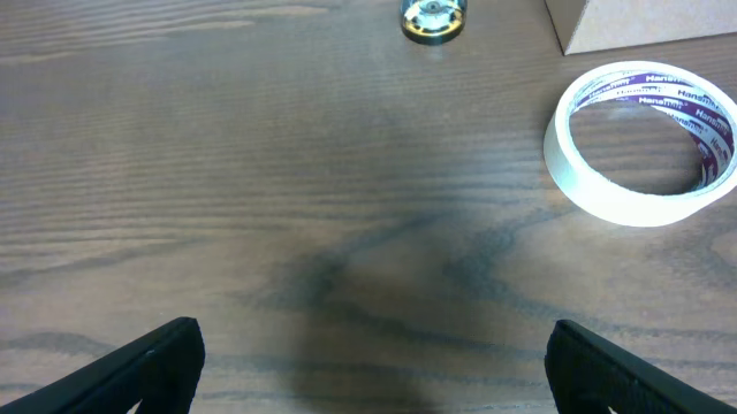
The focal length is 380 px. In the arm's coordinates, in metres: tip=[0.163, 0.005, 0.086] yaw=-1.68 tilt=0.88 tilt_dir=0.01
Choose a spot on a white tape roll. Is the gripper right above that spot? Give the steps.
White tape roll: at (659, 85)
Spot straight below the gripper: (395, 356)
Gap right in the image ≈ 0.151 m
Gap up in the image ≈ 0.140 m
Image right, in the arm's axes = (cos(yaw), sin(yaw)) = (cos(-1.68), sin(-1.68)) = (-0.109, -0.994)
Image up, in the arm's axes = (-sin(yaw), cos(yaw)) = (0.994, -0.109)
Move = gap right · image right + gap up · image up = 0.151 · (-0.109, -0.994) + 0.140 · (0.994, -0.109) = (0.123, -0.165) m
Target = tip + move = (0.163, 0.005) + (0.123, -0.165) = (0.286, -0.160) m
Length of the move = √(0.123² + (-0.165)²) = 0.206 m
Lined up (within 0.02 m)? 0.206 ≥ 0.02, so no
